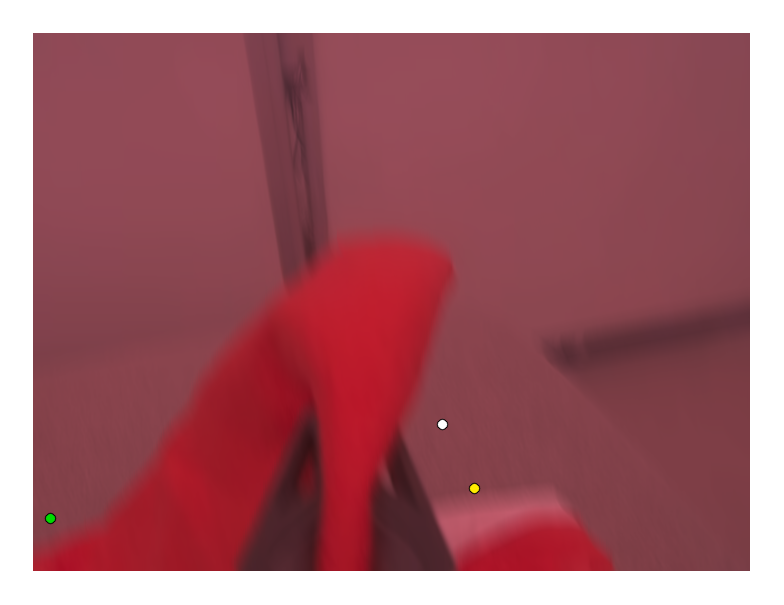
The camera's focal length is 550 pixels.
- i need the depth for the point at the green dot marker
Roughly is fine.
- The camera is 259 mm from the point at the green dot marker.
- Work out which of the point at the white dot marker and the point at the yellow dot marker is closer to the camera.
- The point at the yellow dot marker is closest.
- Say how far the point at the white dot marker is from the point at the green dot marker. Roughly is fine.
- That's roughly 218 mm.
